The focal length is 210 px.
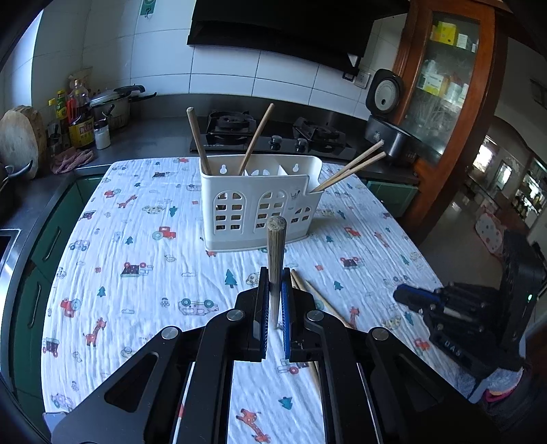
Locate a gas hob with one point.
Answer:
[270,137]

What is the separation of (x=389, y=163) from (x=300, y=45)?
75.9 cm

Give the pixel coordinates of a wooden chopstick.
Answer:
[275, 260]

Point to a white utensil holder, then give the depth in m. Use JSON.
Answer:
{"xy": [260, 205], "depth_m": 0.301}

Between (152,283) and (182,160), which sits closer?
(152,283)

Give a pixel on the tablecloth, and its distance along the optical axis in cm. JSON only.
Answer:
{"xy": [137, 239], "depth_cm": 31.9}

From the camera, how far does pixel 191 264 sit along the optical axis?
0.311 metres

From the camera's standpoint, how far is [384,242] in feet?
1.467

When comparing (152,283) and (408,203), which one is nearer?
(152,283)

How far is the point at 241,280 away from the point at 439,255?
7.229ft

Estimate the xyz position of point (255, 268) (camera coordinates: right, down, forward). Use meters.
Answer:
(-0.033, 0.076, 0.333)

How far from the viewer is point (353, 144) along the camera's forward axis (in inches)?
41.27

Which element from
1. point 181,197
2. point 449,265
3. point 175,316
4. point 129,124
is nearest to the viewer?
point 175,316

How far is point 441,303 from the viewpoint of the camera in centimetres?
15.5

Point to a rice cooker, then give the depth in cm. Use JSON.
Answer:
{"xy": [386, 113], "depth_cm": 103.5}

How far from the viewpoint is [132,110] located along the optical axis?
781 millimetres

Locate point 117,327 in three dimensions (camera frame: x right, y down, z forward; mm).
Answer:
(-217, 147, 200)

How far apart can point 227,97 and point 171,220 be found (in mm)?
835

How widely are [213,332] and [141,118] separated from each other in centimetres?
117.2

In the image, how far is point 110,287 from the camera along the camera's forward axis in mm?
239

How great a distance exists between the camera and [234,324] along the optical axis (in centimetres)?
6.8

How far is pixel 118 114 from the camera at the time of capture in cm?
64.5
